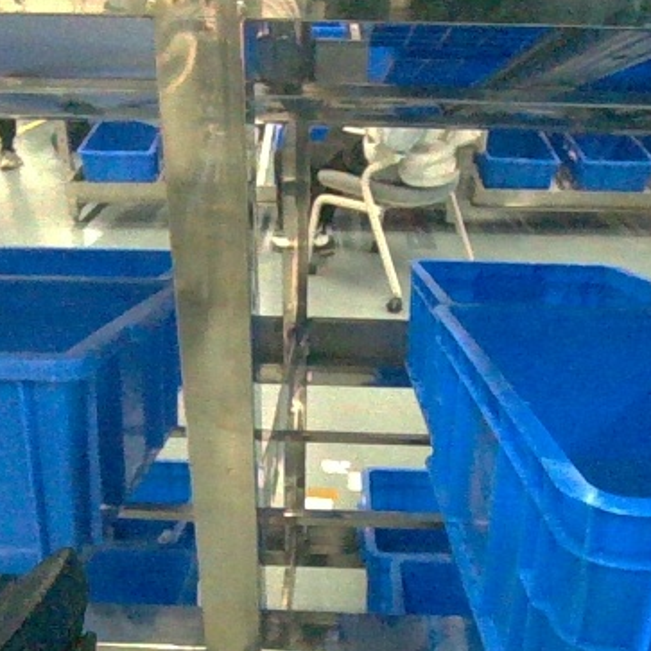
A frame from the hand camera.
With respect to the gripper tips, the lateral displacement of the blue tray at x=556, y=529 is 100 millimetres right.
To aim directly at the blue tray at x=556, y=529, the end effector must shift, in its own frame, down.
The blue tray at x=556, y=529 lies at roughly 334 millimetres from the camera.
